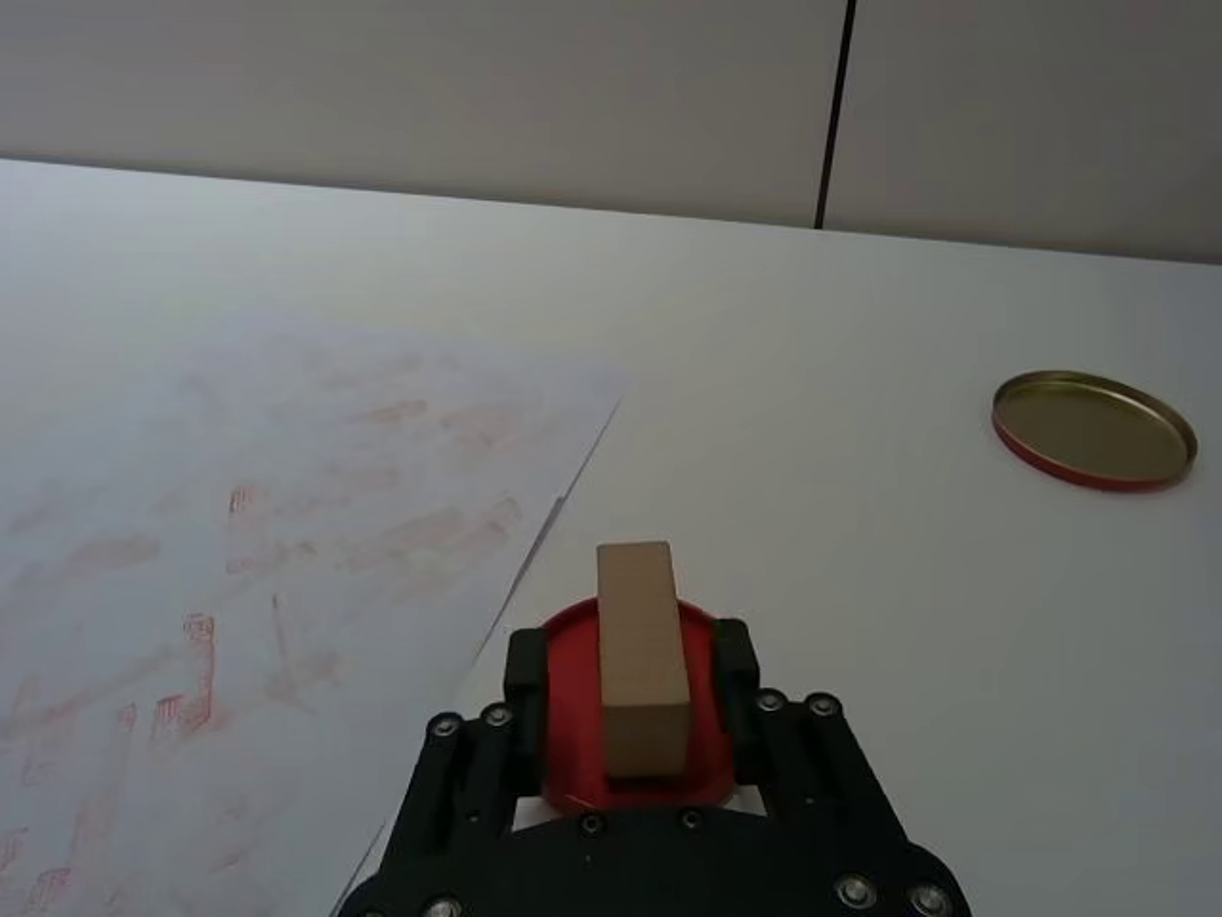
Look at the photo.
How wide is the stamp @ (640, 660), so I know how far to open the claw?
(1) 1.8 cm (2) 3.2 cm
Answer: 1
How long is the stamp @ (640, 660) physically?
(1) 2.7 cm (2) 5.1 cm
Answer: 2
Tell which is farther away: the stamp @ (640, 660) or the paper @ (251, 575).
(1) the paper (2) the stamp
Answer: 1
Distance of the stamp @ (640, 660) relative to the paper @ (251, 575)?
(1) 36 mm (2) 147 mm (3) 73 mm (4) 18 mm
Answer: 2
